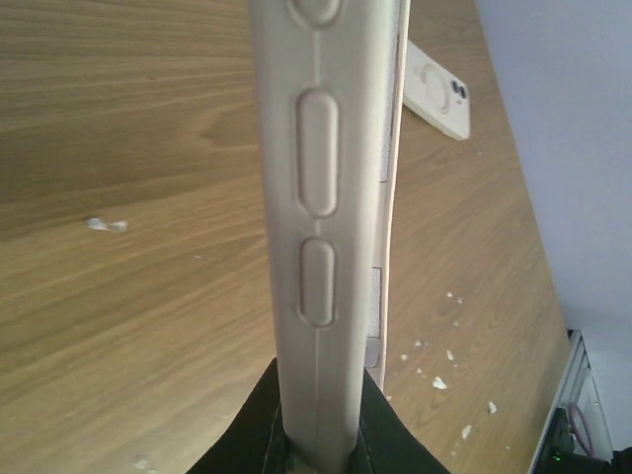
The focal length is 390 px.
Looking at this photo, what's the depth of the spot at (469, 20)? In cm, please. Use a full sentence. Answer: The spot at (469, 20) is at a depth of 57.0 centimeters.
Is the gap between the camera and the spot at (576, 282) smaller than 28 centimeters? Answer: nope
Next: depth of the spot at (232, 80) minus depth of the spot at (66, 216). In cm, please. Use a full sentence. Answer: Depth-wise, the spot at (232, 80) exceeds the spot at (66, 216) by 7.7 centimeters.
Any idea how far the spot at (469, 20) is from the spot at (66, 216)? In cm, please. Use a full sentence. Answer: The distance separating the spot at (469, 20) and the spot at (66, 216) is roughly 61.2 centimeters.
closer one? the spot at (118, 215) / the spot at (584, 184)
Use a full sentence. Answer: Comparing the spot at (118, 215) with the spot at (584, 184), the nearer to the camera is the spot at (118, 215).
